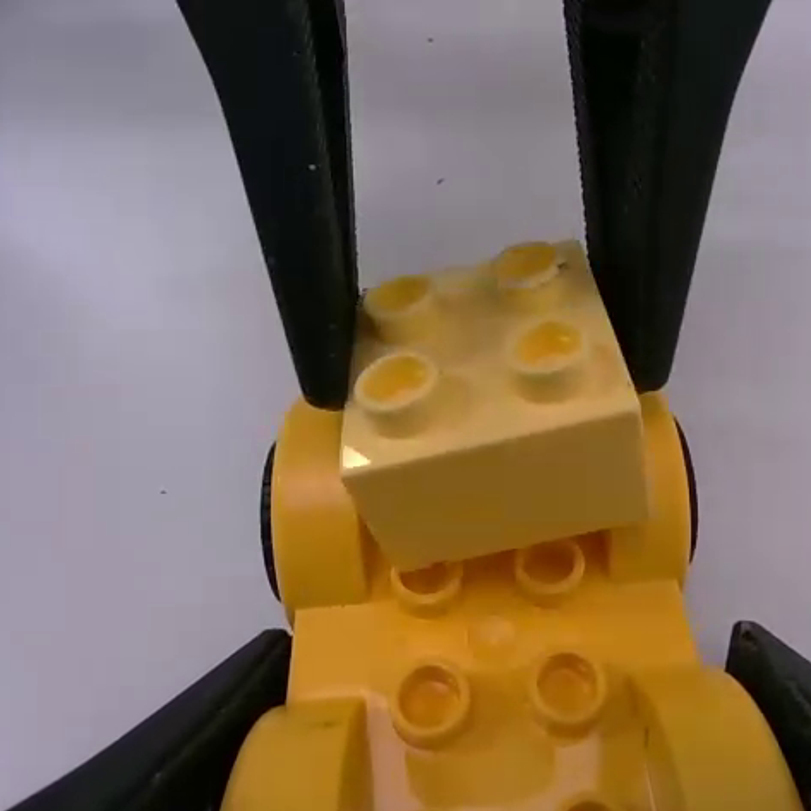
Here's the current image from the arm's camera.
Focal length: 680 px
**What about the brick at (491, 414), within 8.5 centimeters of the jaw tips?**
yes

